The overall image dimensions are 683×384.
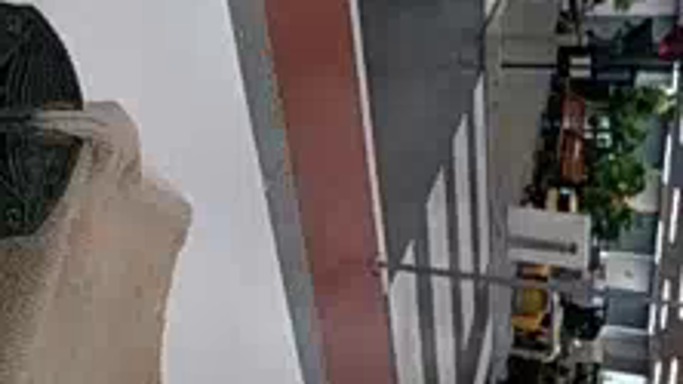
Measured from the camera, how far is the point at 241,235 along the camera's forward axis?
58.1 centimetres

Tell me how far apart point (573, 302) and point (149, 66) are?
11.09m

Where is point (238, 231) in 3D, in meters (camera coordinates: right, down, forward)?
(-0.090, 0.033, 0.576)

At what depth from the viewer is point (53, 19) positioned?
35.8 cm

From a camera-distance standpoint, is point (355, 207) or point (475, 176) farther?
point (475, 176)

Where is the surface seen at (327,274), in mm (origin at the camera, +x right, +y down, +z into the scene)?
(-70, 372, 3102)

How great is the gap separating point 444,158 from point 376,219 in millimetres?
1694

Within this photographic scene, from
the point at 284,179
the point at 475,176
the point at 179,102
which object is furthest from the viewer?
the point at 475,176

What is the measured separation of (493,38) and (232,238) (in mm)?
6656

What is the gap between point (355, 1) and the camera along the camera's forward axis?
10.354 feet

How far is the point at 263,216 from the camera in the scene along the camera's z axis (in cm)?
61.2

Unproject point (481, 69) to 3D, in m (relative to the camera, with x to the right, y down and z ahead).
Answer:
(1.375, -1.227, 6.603)

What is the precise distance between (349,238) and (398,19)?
4.552 ft

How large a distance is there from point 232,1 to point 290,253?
1.06m

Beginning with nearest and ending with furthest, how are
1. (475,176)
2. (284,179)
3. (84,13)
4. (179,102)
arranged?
(84,13), (179,102), (284,179), (475,176)

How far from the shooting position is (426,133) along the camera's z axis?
4635 millimetres

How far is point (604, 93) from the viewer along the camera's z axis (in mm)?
13165

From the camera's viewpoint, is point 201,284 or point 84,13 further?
point 201,284

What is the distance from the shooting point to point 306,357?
2920mm

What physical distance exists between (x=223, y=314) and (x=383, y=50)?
10.502ft

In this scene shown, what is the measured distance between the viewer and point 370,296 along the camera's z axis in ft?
12.23

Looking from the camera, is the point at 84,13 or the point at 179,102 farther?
the point at 179,102

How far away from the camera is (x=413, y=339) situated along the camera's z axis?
465.3 cm
